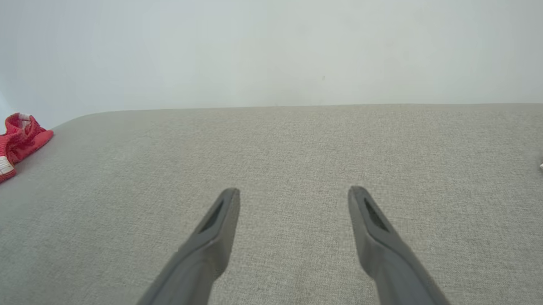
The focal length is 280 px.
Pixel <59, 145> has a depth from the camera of 49 cm.
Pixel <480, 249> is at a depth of 17 cm.
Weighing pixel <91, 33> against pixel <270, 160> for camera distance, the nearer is pixel <270, 160>.
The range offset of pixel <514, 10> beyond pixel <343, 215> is 19 cm.
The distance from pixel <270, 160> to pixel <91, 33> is 67 cm.
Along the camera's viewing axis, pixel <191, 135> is 41 cm out.
